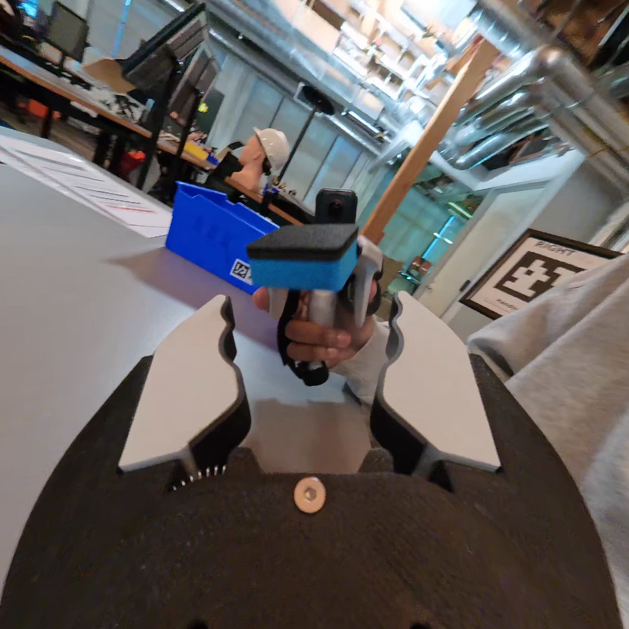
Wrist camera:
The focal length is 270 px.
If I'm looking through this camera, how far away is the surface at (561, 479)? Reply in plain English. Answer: Relative to the camera, the surface at (561, 479) sits at a depth of 5.6 centimeters.
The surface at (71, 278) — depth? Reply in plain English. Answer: The z-distance from the camera to the surface at (71, 278) is 25.0 centimeters.
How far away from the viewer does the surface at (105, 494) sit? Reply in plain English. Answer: The distance from the camera to the surface at (105, 494) is 5.4 centimeters.
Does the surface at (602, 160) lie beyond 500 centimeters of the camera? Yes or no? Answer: No
